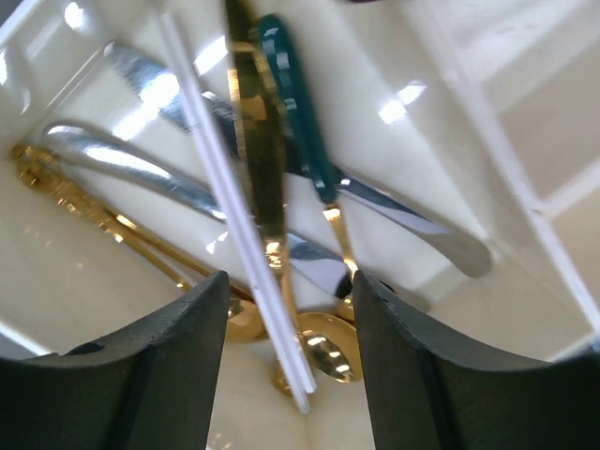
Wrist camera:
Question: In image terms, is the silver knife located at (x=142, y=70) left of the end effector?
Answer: Yes.

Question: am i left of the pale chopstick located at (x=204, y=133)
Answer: No.

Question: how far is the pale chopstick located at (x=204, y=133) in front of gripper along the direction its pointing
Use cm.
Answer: Approx. 5.8 cm.

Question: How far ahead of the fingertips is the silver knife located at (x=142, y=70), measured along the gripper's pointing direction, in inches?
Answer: Approx. 2.8 in.

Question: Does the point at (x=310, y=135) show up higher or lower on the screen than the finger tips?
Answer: Higher.

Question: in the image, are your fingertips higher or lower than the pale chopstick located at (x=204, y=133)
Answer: Lower.

